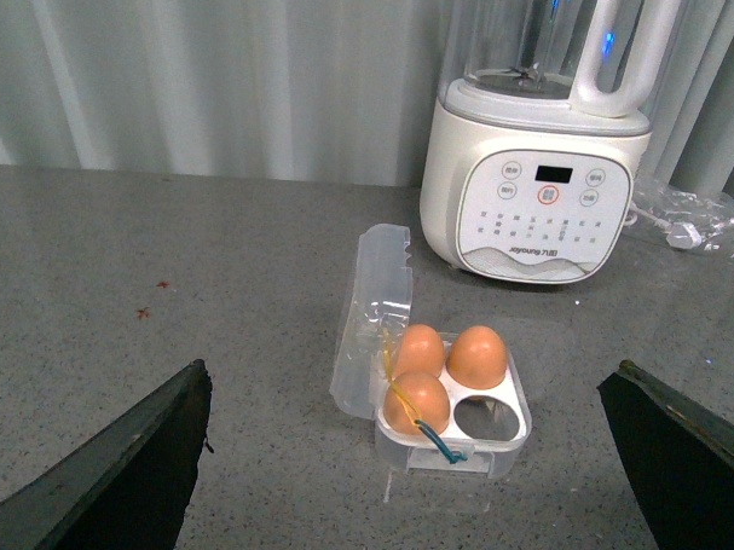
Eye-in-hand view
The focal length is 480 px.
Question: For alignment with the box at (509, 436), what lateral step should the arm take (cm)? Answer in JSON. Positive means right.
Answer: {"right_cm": 8.3}

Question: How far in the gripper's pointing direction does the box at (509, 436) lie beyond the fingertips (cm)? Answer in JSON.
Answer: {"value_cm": 13.2}

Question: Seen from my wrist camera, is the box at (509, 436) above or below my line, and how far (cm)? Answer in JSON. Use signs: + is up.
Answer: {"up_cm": -16.7}

